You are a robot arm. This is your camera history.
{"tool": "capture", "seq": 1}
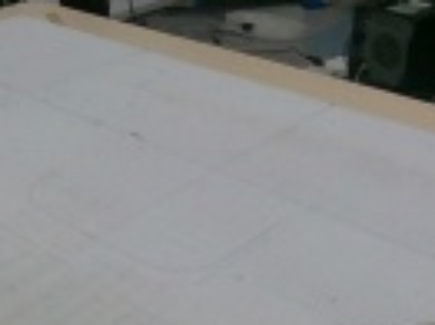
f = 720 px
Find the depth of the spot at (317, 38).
277.9 cm

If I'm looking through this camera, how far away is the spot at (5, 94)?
57.0 cm

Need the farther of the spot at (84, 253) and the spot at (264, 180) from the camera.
The spot at (264, 180)

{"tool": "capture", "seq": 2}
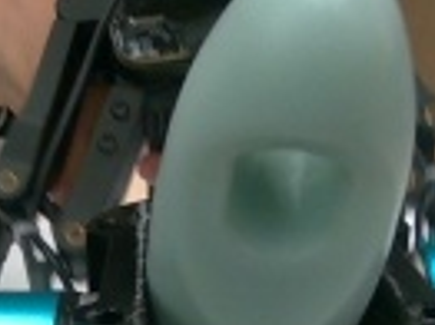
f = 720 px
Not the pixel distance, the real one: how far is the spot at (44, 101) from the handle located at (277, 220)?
11.8 cm

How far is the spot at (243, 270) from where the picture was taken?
8.0 cm

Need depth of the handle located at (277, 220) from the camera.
7.8 cm

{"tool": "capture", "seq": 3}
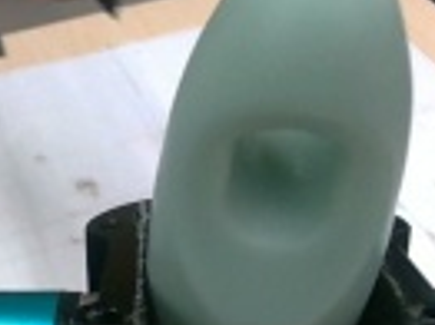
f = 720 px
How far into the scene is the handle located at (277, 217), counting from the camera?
8.1 cm

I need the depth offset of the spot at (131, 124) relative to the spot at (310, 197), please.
52.4 cm

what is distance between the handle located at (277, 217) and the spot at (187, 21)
68.1 cm

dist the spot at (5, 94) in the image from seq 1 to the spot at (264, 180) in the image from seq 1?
24.4 cm

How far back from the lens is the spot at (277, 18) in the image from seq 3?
6.8 cm

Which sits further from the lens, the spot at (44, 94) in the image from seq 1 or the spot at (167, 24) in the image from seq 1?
The spot at (167, 24) in the image from seq 1

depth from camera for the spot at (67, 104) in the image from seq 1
55.0 cm

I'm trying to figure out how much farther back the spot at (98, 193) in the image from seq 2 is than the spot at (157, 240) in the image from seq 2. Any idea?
9.0 cm

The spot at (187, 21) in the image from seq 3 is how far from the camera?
74.5 cm

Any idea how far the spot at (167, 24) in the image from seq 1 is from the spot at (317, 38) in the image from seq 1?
60.0 cm

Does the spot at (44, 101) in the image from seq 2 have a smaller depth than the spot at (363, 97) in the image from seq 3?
Nope

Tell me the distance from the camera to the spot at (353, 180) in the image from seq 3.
7.7 cm

